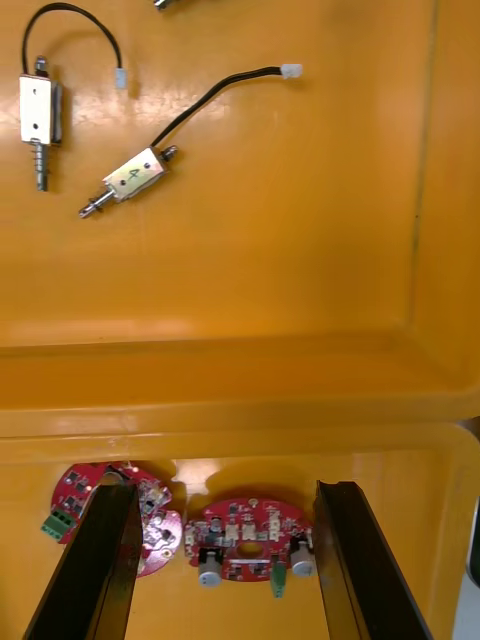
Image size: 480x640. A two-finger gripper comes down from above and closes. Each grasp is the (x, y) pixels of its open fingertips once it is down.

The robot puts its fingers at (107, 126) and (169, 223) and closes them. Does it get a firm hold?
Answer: Yes

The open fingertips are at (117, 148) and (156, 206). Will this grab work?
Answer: Yes

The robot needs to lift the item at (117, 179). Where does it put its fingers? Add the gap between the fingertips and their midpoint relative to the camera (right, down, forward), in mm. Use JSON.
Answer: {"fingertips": [[107, 152], [150, 213]], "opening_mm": 37, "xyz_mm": [-53, -67, 206]}

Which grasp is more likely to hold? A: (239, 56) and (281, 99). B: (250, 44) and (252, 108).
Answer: B

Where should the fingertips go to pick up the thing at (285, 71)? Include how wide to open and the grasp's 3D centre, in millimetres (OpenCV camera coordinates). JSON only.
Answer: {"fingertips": [[257, 21], [265, 132]], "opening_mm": 49, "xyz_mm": [15, -113, 190]}

